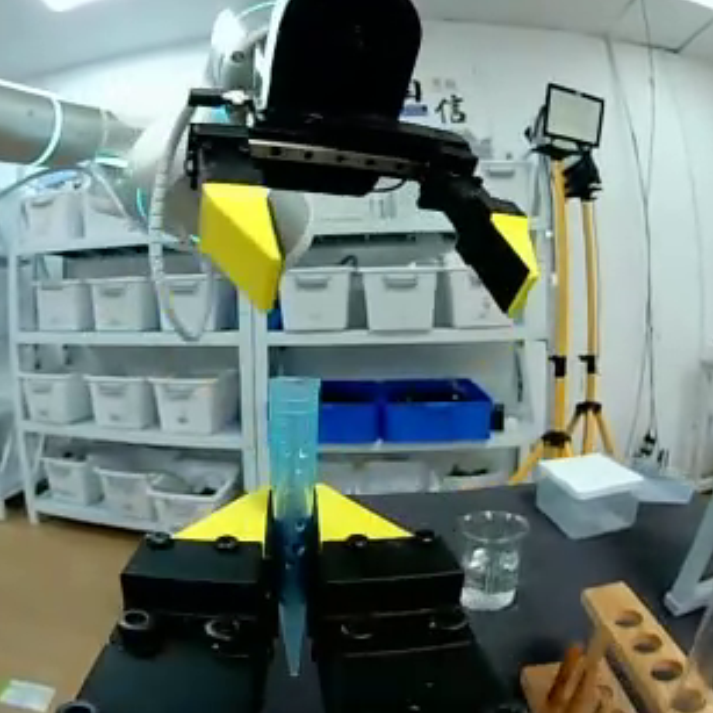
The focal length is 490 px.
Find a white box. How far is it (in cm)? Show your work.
Location: (314, 291)
Edge pixels: (315, 268), (315, 330)
Size in the image = 330 - 268 = 62 px
Physical size ≈ 23.3 cm
Depth = focal length * physical size / size in the image = 490 * 23.3 / 62 = 184.1 cm
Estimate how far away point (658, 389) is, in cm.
211.3
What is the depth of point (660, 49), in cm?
210.5
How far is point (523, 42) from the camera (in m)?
2.240
